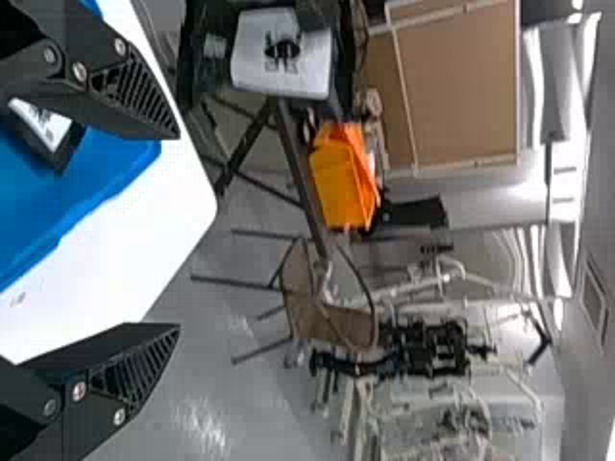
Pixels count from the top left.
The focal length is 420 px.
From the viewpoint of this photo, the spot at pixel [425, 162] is 3.7 m away.
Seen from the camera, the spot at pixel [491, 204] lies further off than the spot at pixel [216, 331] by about 2.6 m.
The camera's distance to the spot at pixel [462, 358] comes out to 2.9 m.
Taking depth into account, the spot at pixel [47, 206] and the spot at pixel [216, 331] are 1.8 m apart.
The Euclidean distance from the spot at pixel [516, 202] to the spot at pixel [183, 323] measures 4.1 m.
